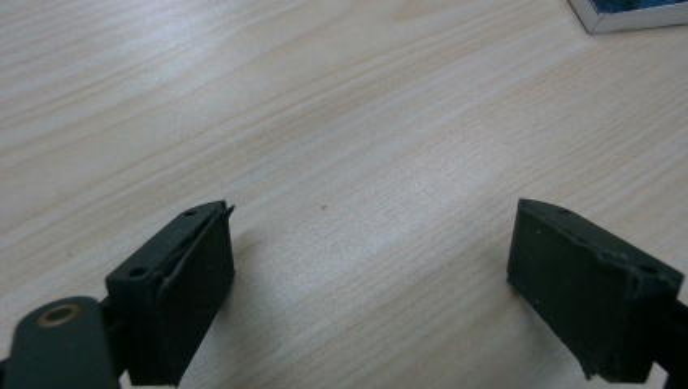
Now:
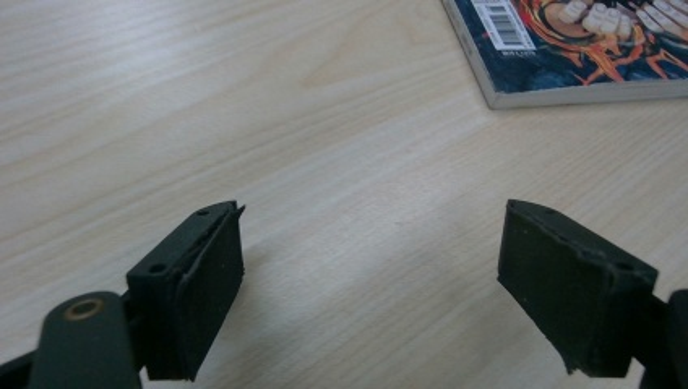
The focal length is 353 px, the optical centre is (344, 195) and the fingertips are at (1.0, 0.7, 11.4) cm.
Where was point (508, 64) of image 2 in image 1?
out of view
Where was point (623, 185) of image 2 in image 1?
out of view
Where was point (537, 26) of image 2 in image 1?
out of view
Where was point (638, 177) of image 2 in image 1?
out of view
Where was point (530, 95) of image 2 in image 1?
[636, 14]
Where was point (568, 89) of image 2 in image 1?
[682, 6]
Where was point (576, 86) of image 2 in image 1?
out of view
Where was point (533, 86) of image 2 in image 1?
[640, 5]
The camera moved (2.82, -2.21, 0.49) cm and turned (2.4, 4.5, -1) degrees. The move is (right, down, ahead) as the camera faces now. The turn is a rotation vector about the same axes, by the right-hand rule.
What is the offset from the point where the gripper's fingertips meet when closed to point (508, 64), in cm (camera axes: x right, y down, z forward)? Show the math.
Match in image 1: out of view, so can't triangulate
Depth ~ 15.1 cm
Right of the camera = (x - centre x) * depth / focal length = (508 - 344) * 15.1 / 353 = 7.0 cm
Down from the camera = (y - centre y) * depth / focal length = (64 - 195) * 15.1 / 353 = -5.6 cm
Offset = (right, down, depth) - fingertips = (7.0, -5.6, 15.1) - (1.0, 0.7, 11.4) = (6.0, -6.3, 3.7) cm
If I closed now, would that point be between the fingertips? no
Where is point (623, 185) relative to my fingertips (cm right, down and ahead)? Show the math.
Match in image 1: out of view, so can't triangulate
Depth ~ 13.7 cm
Right of the camera ~ 11.0 cm
Down from the camera ~ -0.4 cm
Offset = (right, down, depth) - fingertips = (11.0, -0.4, 13.7) - (1.0, 0.7, 11.4) = (10.0, -1.1, 2.3) cm
If I closed now, would that point be between the fingertips? no
